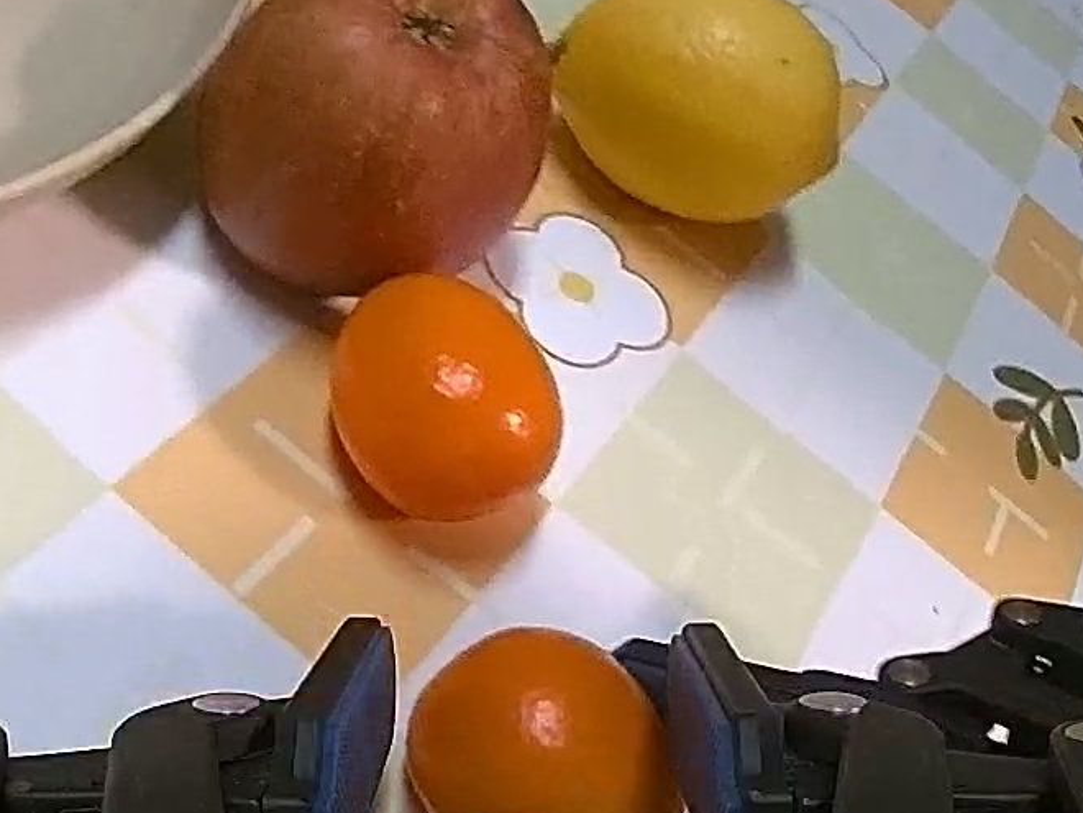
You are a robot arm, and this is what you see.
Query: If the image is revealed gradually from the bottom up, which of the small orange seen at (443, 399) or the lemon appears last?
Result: the lemon
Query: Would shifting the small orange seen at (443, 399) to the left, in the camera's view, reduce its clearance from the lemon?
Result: no
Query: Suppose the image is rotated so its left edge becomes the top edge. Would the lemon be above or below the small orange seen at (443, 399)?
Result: below
